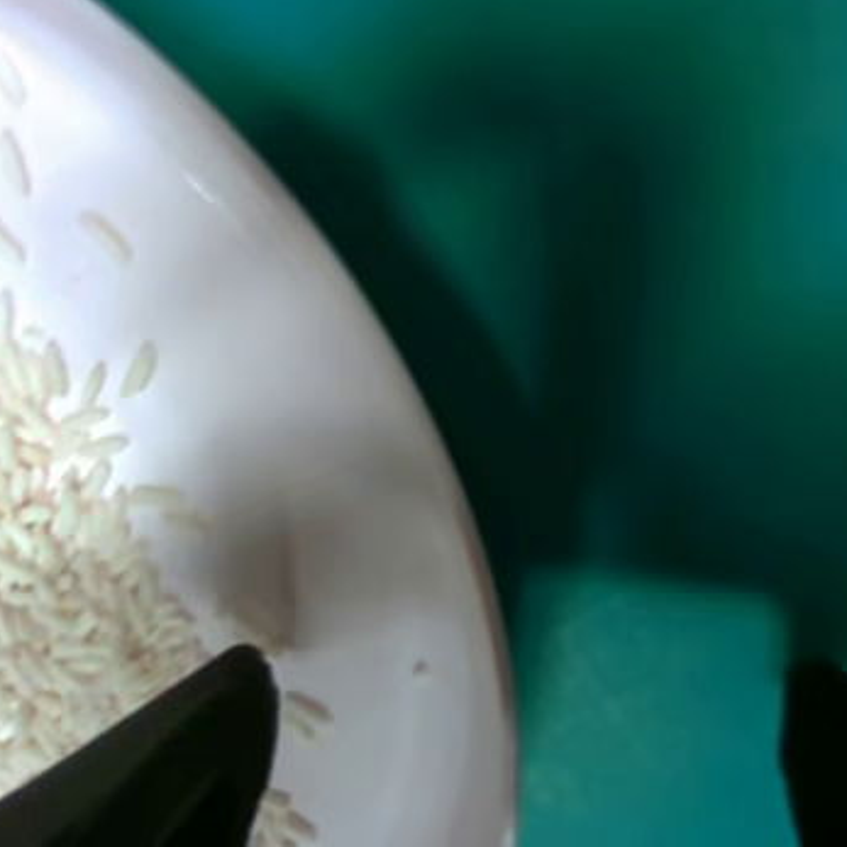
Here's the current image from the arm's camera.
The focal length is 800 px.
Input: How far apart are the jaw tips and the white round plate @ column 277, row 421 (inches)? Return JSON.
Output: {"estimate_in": 1.7}
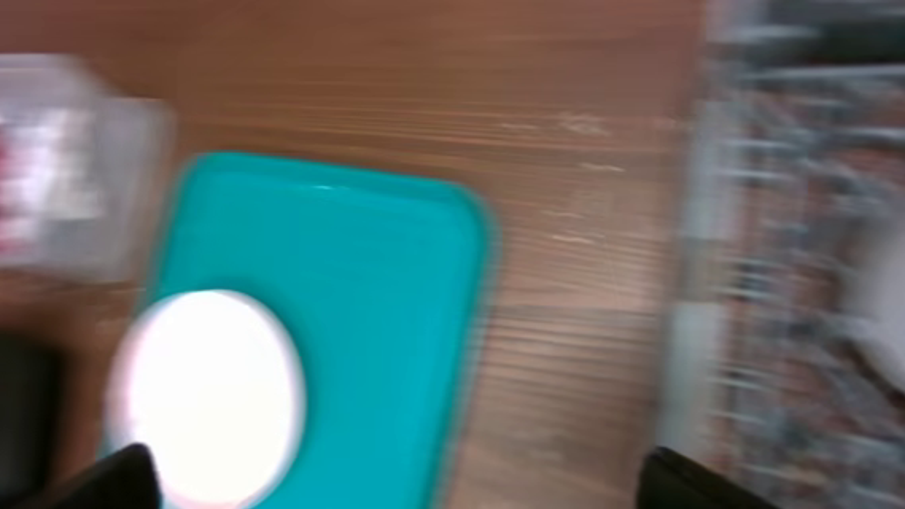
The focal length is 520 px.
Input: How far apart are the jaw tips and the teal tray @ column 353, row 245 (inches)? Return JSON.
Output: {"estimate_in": 13.1}
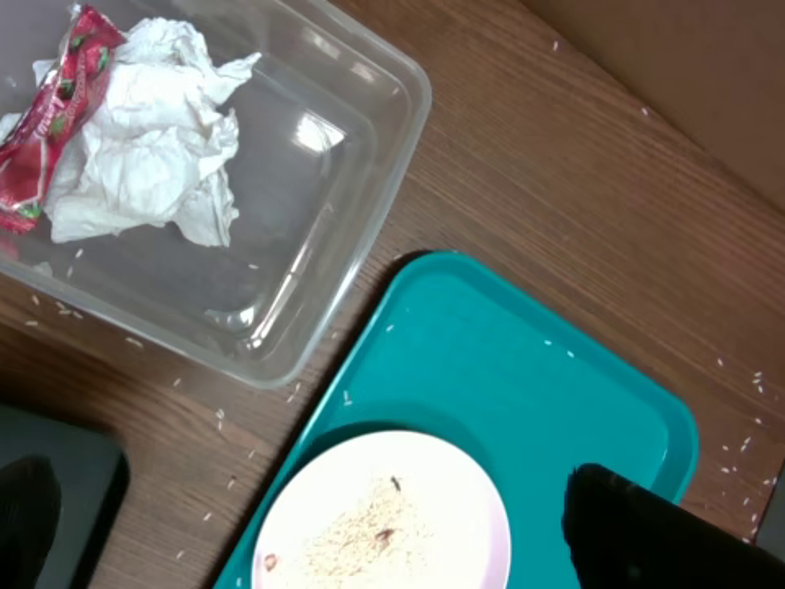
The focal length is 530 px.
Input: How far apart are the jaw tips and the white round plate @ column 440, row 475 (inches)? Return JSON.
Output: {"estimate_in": 12.5}
